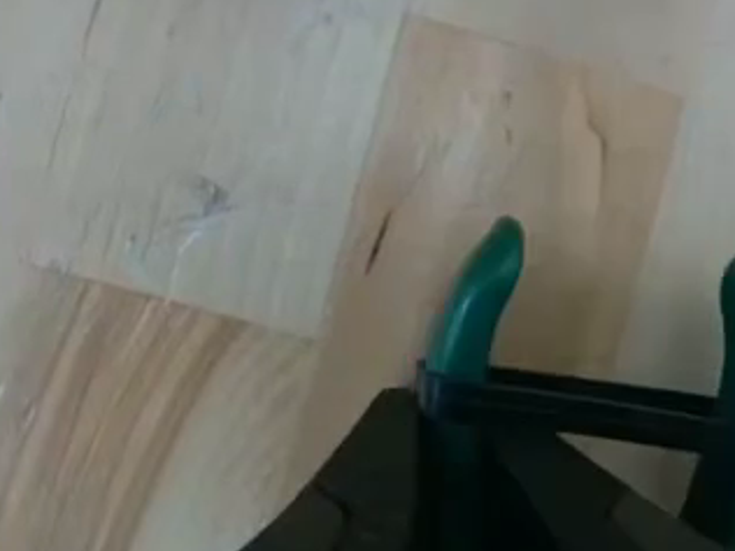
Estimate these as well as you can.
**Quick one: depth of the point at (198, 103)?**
9.6 cm

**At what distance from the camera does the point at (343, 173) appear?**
9.7 cm

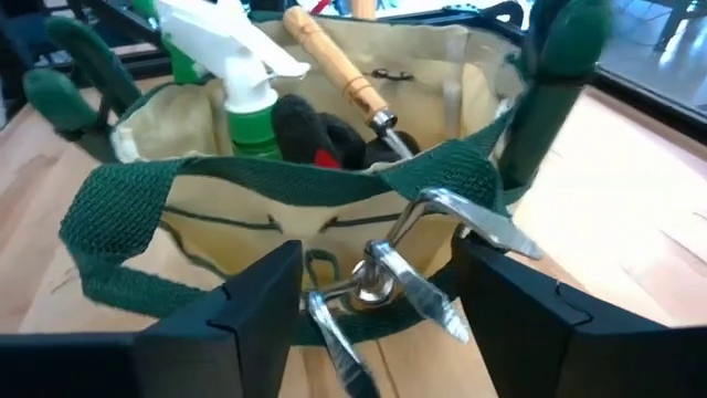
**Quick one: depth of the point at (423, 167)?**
10.6 cm

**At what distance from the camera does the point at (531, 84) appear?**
12.8 cm

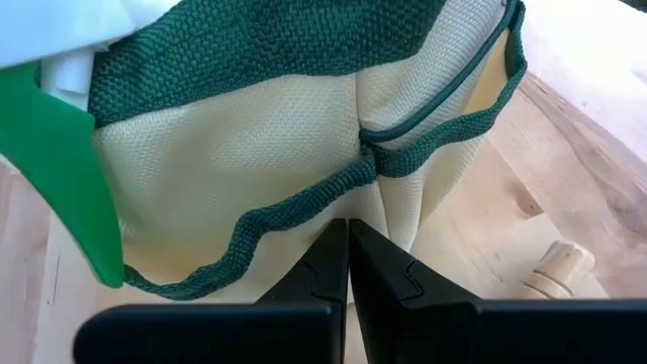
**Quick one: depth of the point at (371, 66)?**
8.5 cm

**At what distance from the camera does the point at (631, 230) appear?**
15.1 cm

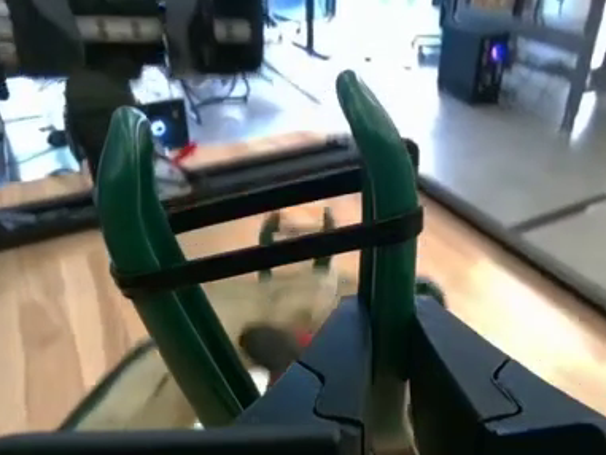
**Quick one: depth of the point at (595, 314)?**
48.4 cm

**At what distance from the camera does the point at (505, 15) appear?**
338.6 cm

